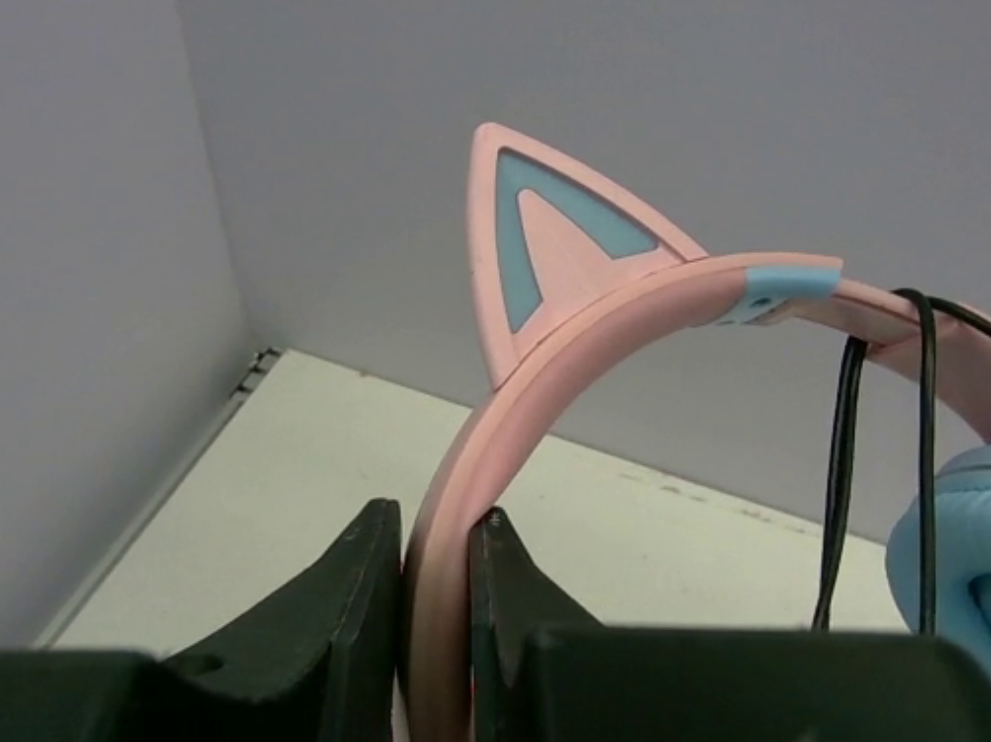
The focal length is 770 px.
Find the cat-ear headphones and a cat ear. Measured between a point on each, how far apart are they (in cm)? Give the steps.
Cat-ear headphones: pixel (585, 275), depth ≈ 14.6 cm
Cat ear: pixel (559, 235), depth ≈ 14.7 cm
Offset across the image ≈ 0.9 cm
Depth offset = 14.7 − 14.6 = 0.1 cm
Total distance = √(offset across the image² + depth offset²) = √(0.9² + 0.1²) = 0.9 cm
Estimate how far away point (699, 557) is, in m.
0.674
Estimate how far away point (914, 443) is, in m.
0.598
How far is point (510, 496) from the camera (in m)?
0.708
